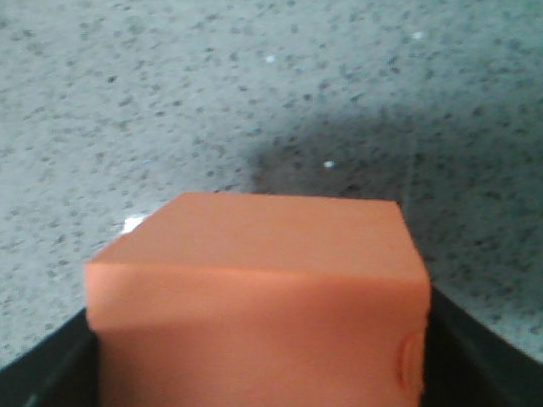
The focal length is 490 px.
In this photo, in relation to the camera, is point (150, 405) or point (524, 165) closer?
point (150, 405)

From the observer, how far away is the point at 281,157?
170mm

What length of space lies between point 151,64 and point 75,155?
0.04 metres

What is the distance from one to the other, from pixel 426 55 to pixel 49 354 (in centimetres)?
13.3

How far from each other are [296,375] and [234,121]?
110 millimetres

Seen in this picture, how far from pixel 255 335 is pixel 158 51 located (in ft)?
0.39

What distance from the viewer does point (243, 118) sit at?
170 millimetres

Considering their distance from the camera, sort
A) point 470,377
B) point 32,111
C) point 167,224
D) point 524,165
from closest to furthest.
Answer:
point 470,377
point 167,224
point 524,165
point 32,111

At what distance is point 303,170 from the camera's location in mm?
169

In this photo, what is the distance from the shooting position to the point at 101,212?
0.611ft

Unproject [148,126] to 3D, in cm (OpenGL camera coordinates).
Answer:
(-4.5, 2.8, -17.7)

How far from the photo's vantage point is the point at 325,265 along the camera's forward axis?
0.09 m

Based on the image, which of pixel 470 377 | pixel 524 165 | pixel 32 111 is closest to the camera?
pixel 470 377

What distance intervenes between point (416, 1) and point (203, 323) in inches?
4.77

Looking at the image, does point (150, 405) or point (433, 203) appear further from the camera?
point (433, 203)

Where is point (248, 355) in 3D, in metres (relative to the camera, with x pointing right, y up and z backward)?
(-0.004, -0.026, -0.087)

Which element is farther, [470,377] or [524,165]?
[524,165]

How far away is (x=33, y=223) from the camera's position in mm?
193

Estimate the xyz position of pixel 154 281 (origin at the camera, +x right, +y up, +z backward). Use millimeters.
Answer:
(-21, -14, -88)

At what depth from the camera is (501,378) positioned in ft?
0.24

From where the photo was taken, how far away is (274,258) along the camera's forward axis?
91mm

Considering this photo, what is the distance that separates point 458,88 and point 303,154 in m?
0.05

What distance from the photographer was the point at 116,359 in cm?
9.1
